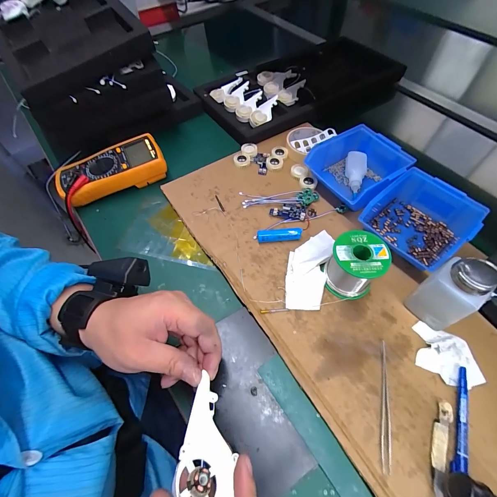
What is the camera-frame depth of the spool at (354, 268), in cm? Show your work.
Edge pixels: (356, 229), (356, 299)
True span parallel to the image plane ≈ 9.4 cm
Span in the image = 299 − 229 = 70 px
Focal length ≈ 270 px
Depth = focal length × true span / span in the image = 270 × 9.4 / 70 = 36.3 cm
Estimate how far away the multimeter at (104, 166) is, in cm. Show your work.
Edge pixels: (57, 193), (162, 153)
True span parallel to the image plane ≈ 20.7 cm
Span in the image = √((162 − 57)² + (193 − 153)²) = 112 px
Depth = focal length × true span / span in the image = 270 × 20.7 / 112 = 49.9 cm
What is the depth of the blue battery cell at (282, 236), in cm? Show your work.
Edge pixels: (256, 236), (302, 233)
True span parallel to the image plane ≈ 7.2 cm
Span in the image = √((302 − 256)² + (236 − 233)²) = 46 px
Depth = focal length × true span / span in the image = 270 × 7.2 / 46 = 42.3 cm
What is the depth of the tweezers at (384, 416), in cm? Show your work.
Edge pixels: (385, 342), (385, 475)
True span parallel to the image plane ≈ 15.2 cm
Span in the image = 475 − 342 = 133 px
Depth = focal length × true span / span in the image = 270 × 15.2 / 133 = 30.9 cm
